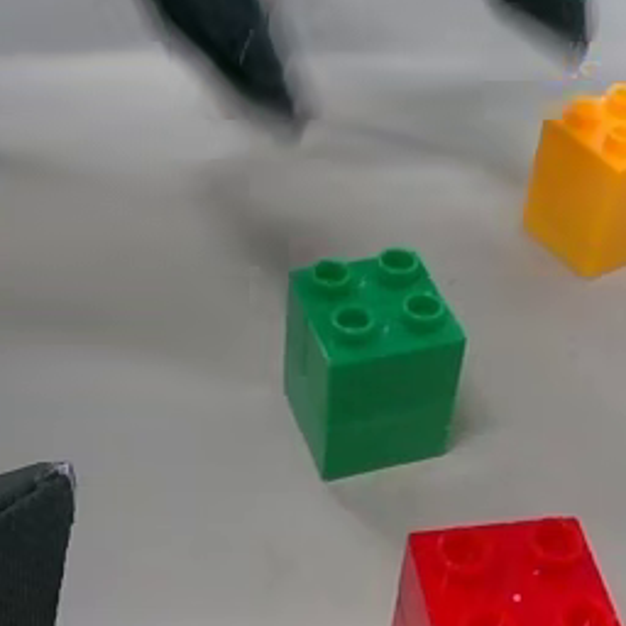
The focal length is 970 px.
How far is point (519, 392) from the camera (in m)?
0.24
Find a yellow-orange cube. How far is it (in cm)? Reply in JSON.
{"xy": [612, 160], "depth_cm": 24.9}
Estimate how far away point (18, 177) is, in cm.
29.0
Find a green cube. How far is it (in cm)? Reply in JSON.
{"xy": [372, 338], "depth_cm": 19.6}
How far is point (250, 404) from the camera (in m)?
0.23
